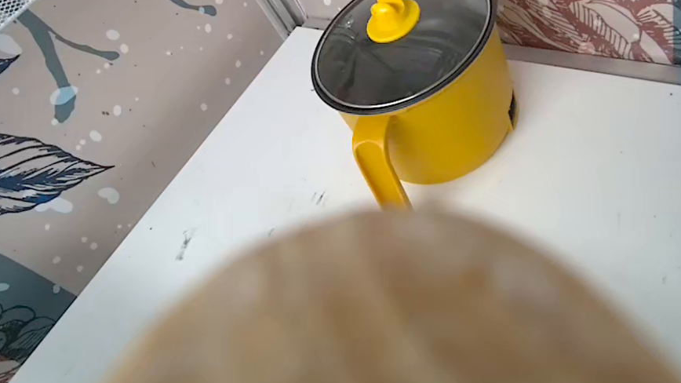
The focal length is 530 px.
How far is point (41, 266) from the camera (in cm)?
64.5
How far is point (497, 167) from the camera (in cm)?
49.2
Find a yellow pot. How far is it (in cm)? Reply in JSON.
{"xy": [411, 63], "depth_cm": 42.9}
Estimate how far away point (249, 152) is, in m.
0.65
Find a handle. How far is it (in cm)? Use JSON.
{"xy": [369, 138], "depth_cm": 41.1}
